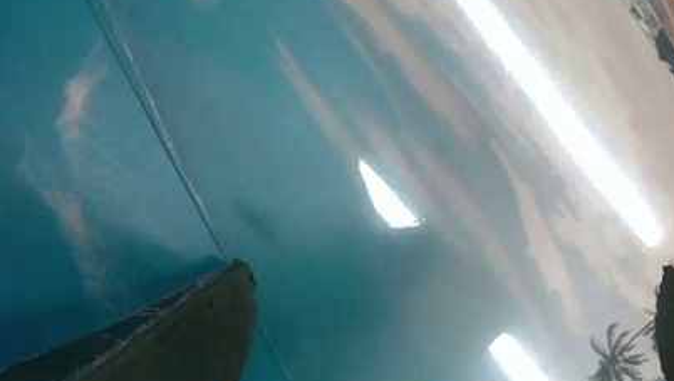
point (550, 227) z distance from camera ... 19.0 centimetres
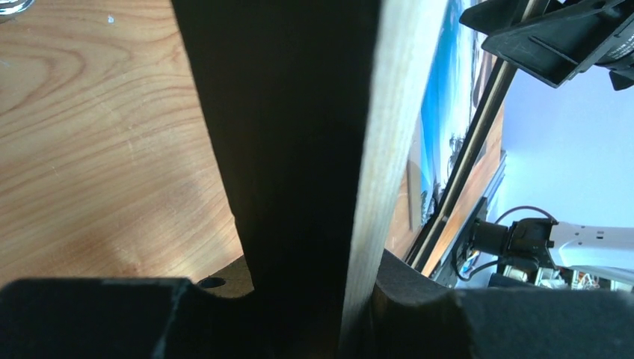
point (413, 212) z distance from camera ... 40.6 centimetres
